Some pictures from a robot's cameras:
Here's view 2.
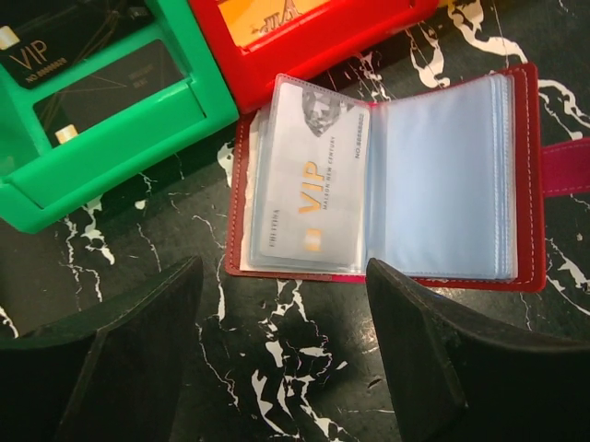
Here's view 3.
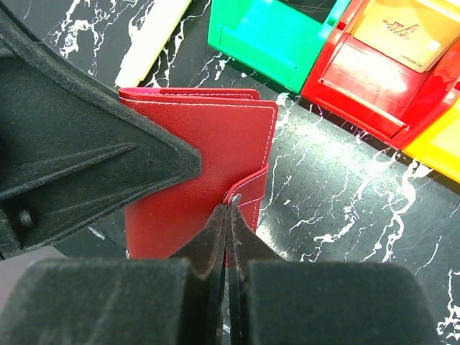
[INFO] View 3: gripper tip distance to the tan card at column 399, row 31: 28.6 cm
